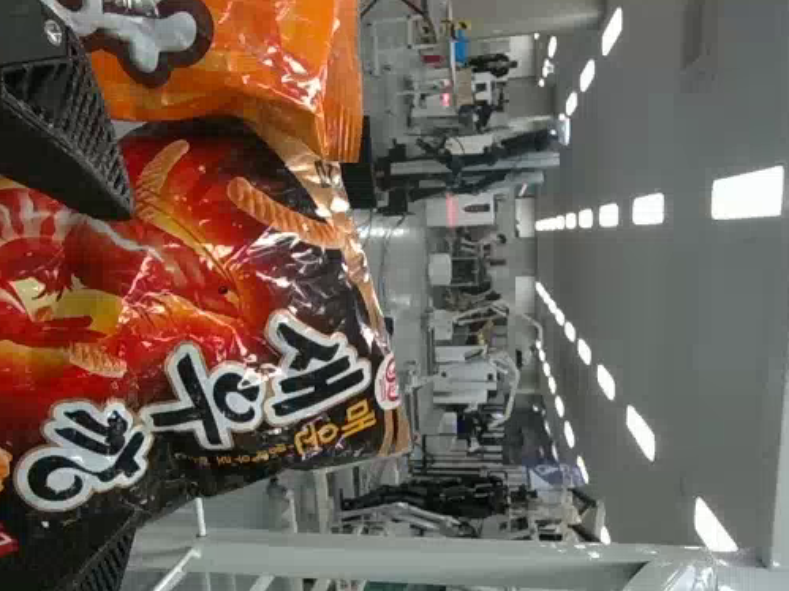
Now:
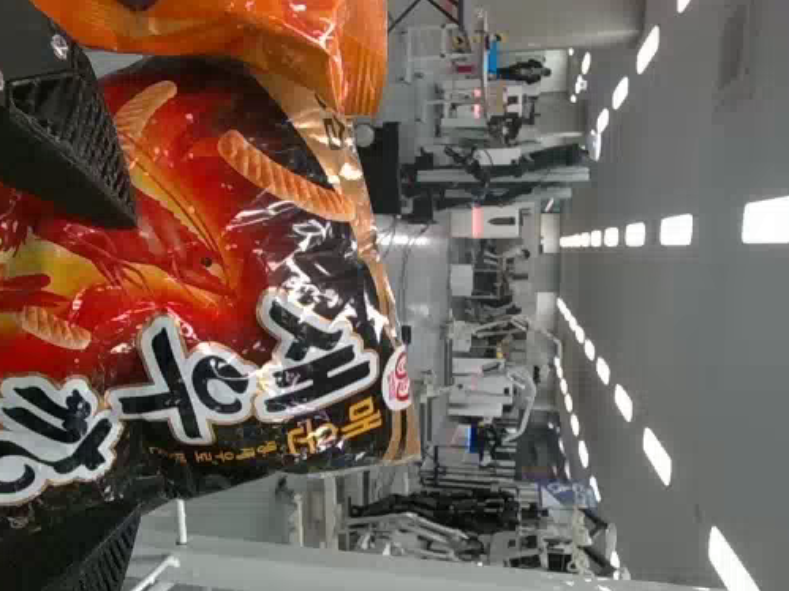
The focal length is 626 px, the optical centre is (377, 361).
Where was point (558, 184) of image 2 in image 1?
[531, 169]
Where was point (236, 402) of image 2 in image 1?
[250, 410]
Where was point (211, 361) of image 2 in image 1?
[228, 377]
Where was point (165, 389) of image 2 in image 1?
[190, 404]
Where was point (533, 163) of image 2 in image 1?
[505, 150]
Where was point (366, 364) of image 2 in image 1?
[360, 371]
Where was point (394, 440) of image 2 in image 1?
[387, 436]
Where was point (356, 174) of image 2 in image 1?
[344, 206]
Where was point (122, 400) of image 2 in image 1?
[153, 415]
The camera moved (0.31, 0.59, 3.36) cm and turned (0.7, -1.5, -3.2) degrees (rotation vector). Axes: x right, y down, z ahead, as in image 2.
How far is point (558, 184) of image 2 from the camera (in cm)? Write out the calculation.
Match in image 1: (531, 169)
Lens distortion: small
Corrected for the turn = (531, 169) rotated by (-0.7, 1.5, 3.2) degrees = (558, 185)
Disparity in y = 185 - 184 = 1 px, too small to triangulate
Depth: about 409.3 cm
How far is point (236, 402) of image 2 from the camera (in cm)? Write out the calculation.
Match in image 1: (250, 410)
Lens distortion: small
Corrected for the turn = (250, 410) rotated by (-0.7, 1.5, 3.2) degrees = (264, 411)
Disparity in x = 264 - 236 = 28 px
Pixels from centre = 264 - 377 = -113 px
Depth = (focal length * move right - pixels from centre * move ahead) / disparity = (626 * 0.31 - (-113) * 3.36) / 28 = (194.06 - (-379.68)) / 28 = 573.74 / 28 = 20.5 cm
